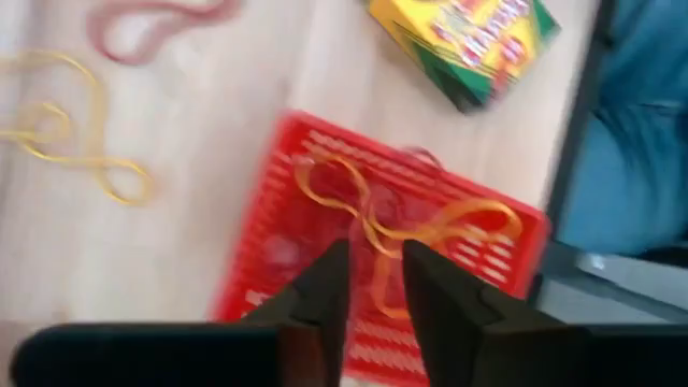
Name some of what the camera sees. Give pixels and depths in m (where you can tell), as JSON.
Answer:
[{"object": "red basket", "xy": [269, 269], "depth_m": 0.211}, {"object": "orange rubber band", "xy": [430, 228]}]

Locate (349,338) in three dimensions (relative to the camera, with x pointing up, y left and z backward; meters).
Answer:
(-0.083, -0.002, -0.203)

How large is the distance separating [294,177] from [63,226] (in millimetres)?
127

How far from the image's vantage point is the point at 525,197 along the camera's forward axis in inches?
9.85

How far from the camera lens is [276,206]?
20.8cm

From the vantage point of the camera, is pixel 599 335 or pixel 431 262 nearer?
pixel 599 335

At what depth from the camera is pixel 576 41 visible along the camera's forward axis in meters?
0.248

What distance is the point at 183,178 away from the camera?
19.9 cm

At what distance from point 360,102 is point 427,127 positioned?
0.047 metres

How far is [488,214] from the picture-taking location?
0.702 ft

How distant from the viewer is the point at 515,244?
198 millimetres

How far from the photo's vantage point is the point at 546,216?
0.256 metres

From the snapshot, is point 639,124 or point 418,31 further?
point 639,124

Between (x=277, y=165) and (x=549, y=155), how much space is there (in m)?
0.201

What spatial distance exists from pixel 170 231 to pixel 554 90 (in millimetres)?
273

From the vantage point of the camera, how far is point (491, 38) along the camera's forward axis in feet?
0.664

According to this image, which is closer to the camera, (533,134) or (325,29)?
(325,29)

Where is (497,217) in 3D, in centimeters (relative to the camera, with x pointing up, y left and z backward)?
(-1.3, -9.0, -20.7)
